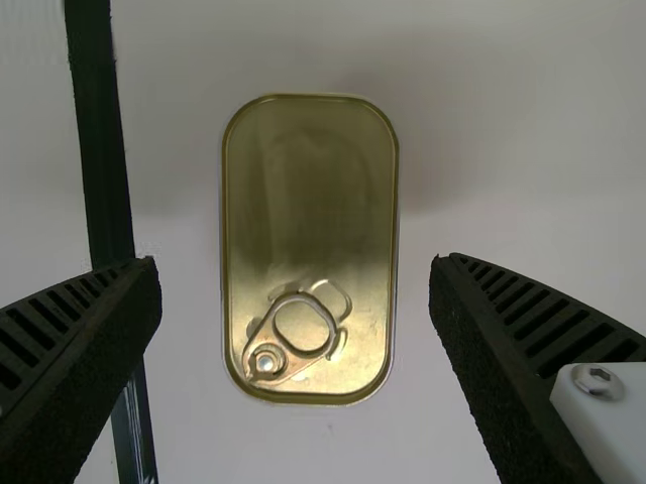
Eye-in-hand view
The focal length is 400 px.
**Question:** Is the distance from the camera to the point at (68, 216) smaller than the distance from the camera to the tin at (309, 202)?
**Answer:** No

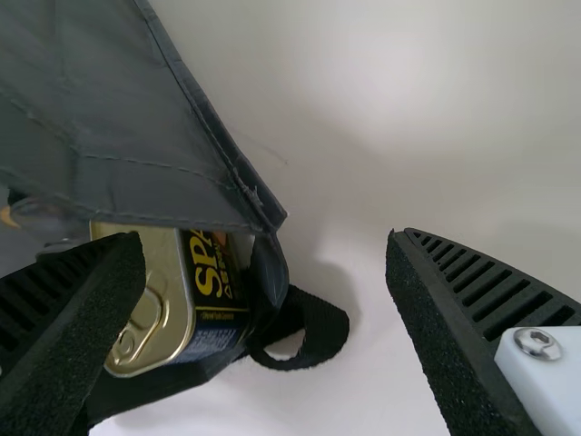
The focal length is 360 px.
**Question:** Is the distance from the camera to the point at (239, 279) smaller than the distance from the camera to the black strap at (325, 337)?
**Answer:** No

